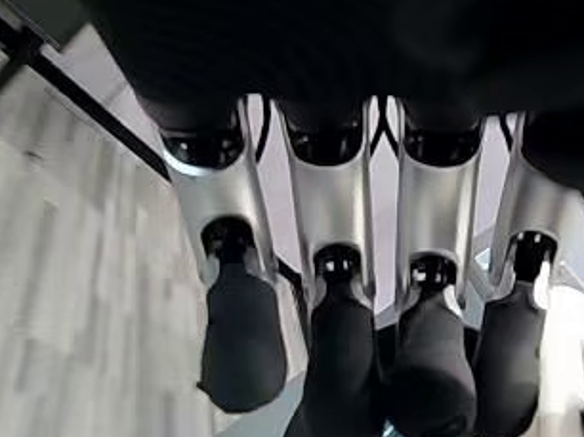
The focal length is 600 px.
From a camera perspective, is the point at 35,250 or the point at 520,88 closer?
the point at 520,88

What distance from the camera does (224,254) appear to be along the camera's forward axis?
12.4 cm

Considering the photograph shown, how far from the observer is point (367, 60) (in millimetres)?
74

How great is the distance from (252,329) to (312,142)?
0.039 m

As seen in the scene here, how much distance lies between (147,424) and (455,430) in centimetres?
96.5

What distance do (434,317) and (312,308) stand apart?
2.8 centimetres

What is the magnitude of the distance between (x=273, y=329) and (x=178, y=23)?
65 millimetres

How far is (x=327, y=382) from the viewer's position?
0.126m

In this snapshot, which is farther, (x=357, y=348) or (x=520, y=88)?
(x=357, y=348)

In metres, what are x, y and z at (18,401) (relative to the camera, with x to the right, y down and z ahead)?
(-0.377, 0.257, 0.863)

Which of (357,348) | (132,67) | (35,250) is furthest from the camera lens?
(35,250)

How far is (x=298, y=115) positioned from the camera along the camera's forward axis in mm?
117

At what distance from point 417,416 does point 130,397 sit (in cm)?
97.4

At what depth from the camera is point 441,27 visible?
0.209 feet

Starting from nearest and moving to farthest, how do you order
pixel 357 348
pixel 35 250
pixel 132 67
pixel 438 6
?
pixel 438 6 < pixel 132 67 < pixel 357 348 < pixel 35 250

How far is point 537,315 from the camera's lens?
0.390 ft

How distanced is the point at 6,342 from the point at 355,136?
0.928m

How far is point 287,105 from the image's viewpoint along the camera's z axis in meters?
0.116

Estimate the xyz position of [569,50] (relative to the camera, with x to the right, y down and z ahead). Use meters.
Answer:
(0.027, -0.016, 0.058)

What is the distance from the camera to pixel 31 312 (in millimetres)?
998

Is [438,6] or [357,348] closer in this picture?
[438,6]

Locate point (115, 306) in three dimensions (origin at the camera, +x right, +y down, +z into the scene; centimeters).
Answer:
(-31.8, 16.5, 114.1)

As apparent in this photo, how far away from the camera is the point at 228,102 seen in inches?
3.92
